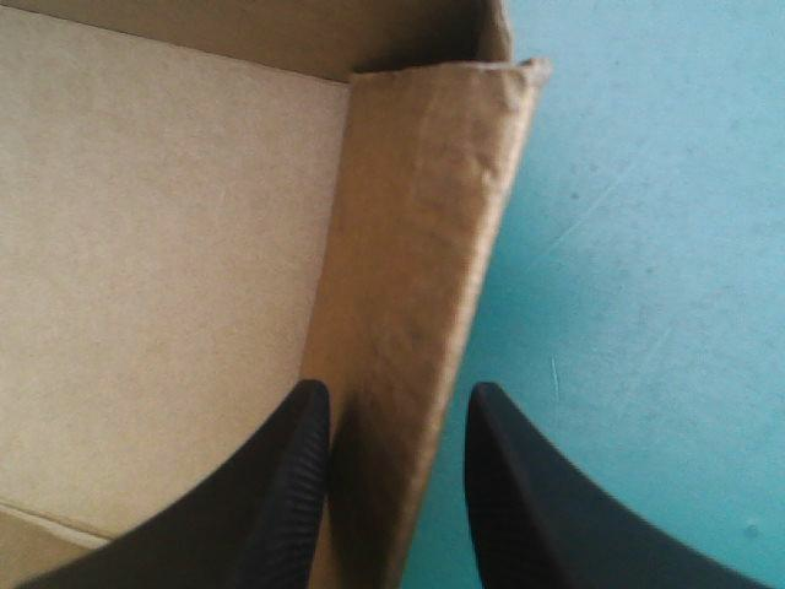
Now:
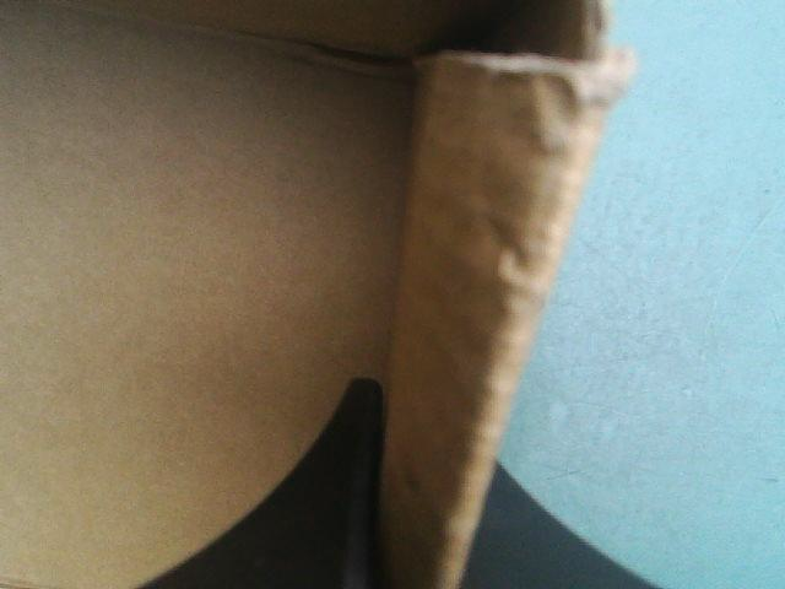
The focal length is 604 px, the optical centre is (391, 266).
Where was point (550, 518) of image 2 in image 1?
on the gripper
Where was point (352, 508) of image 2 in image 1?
on the gripper
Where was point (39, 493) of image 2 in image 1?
out of view
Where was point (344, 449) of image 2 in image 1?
on the gripper
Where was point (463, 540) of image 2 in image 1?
on the gripper
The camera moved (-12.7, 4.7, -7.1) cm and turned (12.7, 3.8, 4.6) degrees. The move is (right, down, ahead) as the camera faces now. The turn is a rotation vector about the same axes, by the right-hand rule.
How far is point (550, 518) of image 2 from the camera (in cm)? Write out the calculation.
In image 1: it moves with the camera, so can't triangulate
Estimated depth ≈ 7.4 cm
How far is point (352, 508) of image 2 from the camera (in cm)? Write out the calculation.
In image 1: it moves with the camera, so can't triangulate
Estimated depth ≈ 7.6 cm
